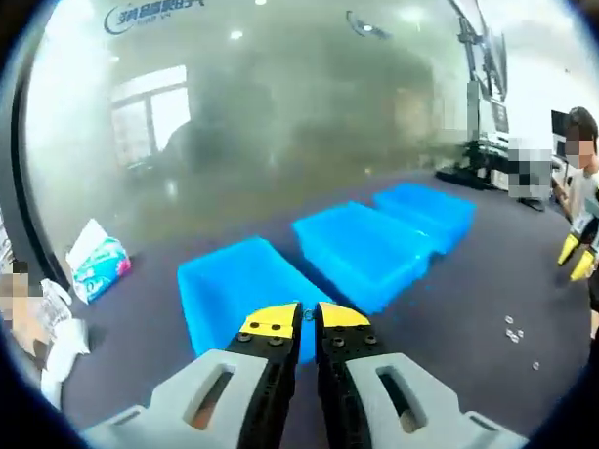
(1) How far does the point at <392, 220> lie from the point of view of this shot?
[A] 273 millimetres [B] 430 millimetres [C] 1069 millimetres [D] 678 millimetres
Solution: A
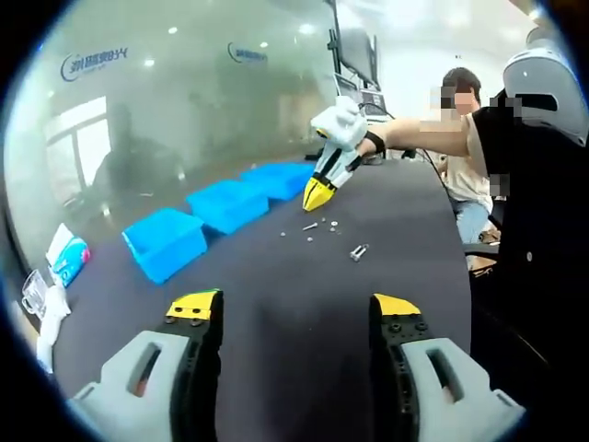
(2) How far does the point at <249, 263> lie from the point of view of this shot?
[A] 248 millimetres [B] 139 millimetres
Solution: A
